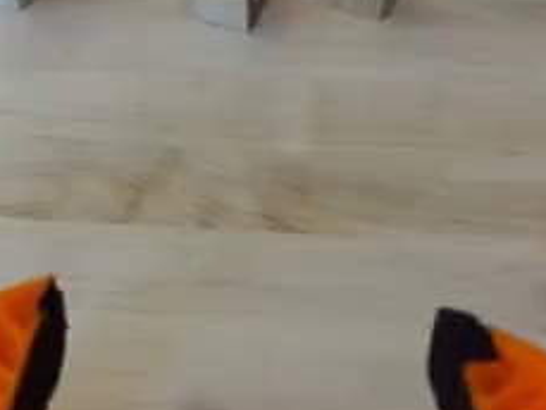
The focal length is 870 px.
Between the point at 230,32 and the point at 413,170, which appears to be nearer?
the point at 413,170

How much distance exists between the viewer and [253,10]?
0.480m

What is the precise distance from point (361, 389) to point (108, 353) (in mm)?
120

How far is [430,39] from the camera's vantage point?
1.592 feet

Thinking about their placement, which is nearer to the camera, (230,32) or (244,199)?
(244,199)

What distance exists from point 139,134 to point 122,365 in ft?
0.411

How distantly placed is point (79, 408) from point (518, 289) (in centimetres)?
21.5

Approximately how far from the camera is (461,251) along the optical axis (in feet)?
1.413

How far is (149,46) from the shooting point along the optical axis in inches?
19.04

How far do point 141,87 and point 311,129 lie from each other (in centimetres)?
9.4

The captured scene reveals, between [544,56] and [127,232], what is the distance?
24.1 cm

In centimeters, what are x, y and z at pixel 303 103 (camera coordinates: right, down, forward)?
(1.6, -5.3, 46.7)

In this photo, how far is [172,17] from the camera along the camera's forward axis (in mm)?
492

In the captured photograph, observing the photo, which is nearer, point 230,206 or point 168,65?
point 230,206

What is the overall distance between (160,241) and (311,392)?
0.105 meters

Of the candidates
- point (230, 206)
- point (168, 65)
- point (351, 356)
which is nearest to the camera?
point (351, 356)

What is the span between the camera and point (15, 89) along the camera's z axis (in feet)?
1.546

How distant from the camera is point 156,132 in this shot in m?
0.460

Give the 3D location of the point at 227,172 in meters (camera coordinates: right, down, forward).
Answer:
(-0.024, -0.016, 0.449)

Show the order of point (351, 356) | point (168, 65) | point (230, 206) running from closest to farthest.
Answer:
point (351, 356)
point (230, 206)
point (168, 65)

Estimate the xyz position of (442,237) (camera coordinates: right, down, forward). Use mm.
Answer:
(83, 16, 434)

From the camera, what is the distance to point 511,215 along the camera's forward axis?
1.440ft

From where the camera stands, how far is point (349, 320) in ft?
1.359
